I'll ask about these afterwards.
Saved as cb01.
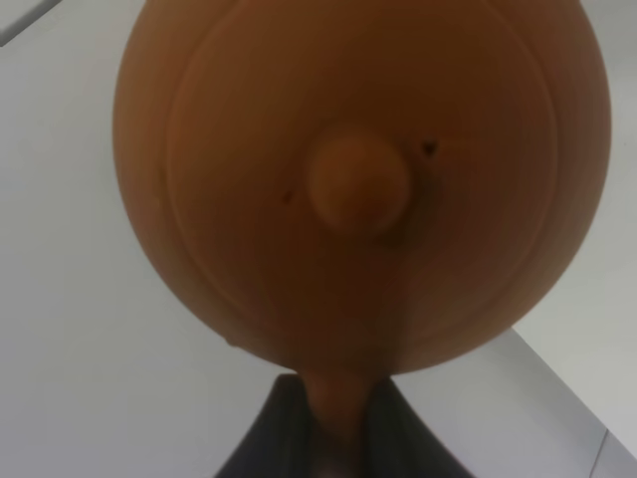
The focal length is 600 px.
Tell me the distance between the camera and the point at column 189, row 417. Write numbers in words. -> twelve inches
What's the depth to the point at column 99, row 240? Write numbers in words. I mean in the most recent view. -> twelve inches
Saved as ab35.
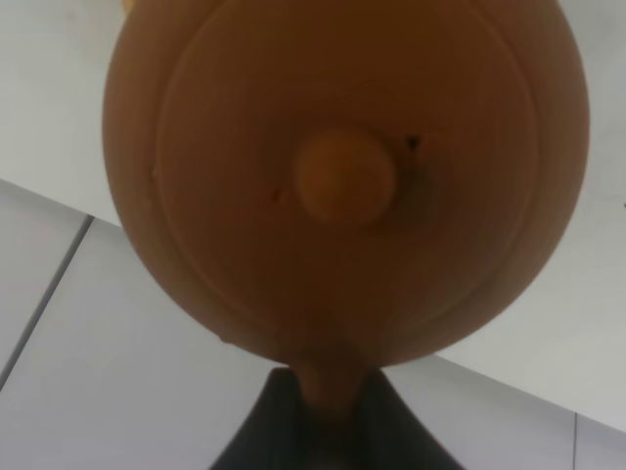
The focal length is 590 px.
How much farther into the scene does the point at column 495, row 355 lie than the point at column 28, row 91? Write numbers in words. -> four inches
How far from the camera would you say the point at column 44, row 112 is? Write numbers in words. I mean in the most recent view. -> twelve inches
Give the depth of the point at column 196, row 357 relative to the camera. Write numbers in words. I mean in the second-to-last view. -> twelve inches
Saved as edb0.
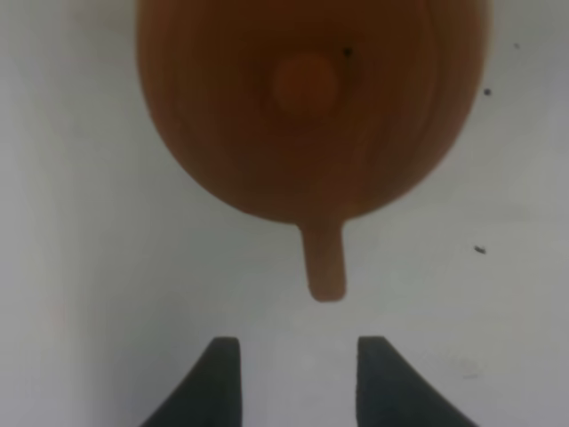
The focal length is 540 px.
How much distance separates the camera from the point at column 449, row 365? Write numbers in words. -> nine inches
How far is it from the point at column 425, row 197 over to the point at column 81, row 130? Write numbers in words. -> five inches
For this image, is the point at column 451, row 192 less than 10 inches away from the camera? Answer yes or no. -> yes
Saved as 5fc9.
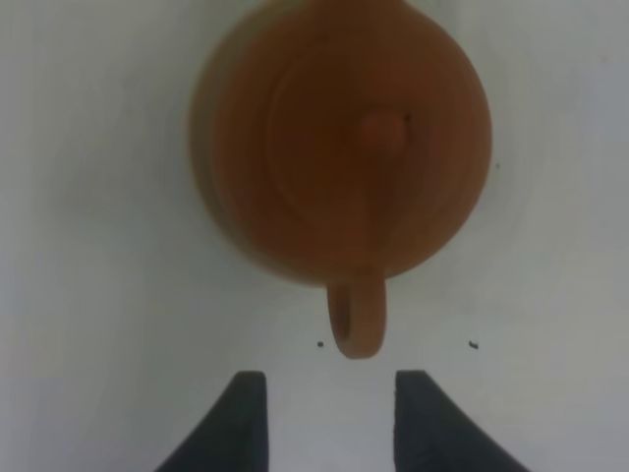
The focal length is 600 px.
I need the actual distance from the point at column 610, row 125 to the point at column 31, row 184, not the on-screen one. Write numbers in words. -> nine inches
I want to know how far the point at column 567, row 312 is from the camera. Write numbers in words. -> ten inches
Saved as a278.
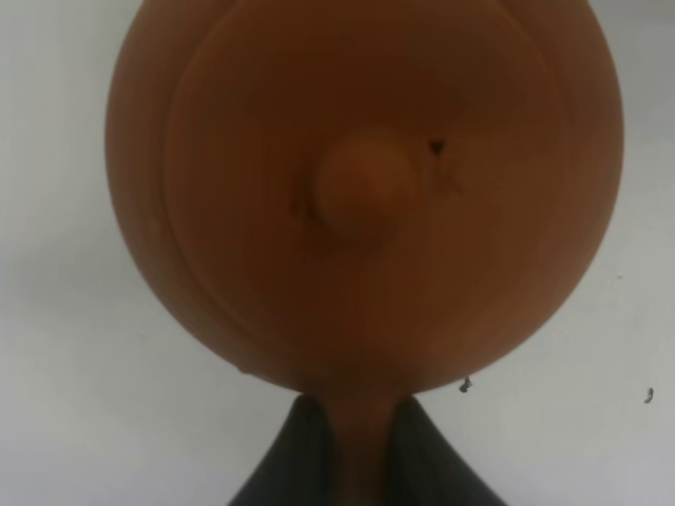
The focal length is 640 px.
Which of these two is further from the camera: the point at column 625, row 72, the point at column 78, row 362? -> the point at column 78, row 362
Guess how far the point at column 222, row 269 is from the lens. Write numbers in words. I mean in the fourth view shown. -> nine inches
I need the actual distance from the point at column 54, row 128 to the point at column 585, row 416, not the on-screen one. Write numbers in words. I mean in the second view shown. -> sixteen inches
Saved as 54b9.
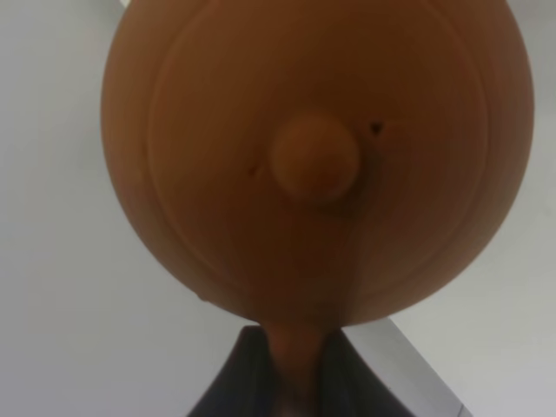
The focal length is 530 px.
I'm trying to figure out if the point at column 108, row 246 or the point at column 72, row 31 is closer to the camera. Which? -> the point at column 72, row 31
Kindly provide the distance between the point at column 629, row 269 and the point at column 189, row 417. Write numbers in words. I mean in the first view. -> nine inches
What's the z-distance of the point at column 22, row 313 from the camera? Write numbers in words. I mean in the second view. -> seventeen inches
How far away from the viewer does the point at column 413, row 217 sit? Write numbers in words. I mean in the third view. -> eight inches
